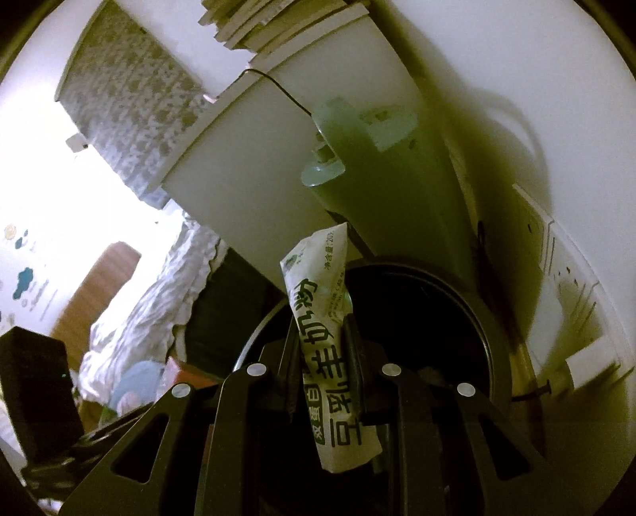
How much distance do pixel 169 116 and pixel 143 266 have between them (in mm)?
1473

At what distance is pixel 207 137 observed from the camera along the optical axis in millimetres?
401

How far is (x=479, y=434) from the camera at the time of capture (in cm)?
4.5

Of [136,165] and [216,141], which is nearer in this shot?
[216,141]

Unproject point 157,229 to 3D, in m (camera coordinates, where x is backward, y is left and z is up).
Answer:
(-2.121, 1.664, 0.368)

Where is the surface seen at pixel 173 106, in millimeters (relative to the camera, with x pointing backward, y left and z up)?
(-1299, 1075, 1170)

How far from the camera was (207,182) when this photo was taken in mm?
479

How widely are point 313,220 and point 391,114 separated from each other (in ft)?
0.994

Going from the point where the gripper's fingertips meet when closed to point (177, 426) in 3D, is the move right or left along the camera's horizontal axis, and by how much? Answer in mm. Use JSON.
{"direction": "left", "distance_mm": 42}

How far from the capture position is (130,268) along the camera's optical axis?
2.231m

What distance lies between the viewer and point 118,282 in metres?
2.051

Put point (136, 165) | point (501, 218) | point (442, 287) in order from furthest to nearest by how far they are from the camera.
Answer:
1. point (136, 165)
2. point (501, 218)
3. point (442, 287)

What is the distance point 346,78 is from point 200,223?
0.469 meters

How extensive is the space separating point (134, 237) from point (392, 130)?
117.75 inches

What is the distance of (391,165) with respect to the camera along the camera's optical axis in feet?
0.762

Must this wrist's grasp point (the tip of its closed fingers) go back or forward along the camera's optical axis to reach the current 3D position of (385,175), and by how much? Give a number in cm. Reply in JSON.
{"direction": "forward", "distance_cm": 11.0}

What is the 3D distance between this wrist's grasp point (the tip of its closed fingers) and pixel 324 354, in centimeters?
3.1

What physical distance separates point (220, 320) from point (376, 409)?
83.4 cm

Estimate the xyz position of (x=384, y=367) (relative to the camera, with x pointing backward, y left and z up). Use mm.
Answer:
(-78, -22, -36)

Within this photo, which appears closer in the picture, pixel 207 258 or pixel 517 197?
pixel 517 197

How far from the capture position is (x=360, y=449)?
0.266 ft

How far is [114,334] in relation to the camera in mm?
1372

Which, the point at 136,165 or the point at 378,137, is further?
the point at 136,165

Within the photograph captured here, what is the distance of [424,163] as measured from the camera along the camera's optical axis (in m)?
0.240

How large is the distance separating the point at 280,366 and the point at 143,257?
296.5cm

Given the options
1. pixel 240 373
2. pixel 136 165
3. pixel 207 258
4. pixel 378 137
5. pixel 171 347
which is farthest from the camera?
pixel 136 165

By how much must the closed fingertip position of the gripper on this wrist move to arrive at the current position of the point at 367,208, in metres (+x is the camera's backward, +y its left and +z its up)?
(-0.145, -0.054, 0.102)
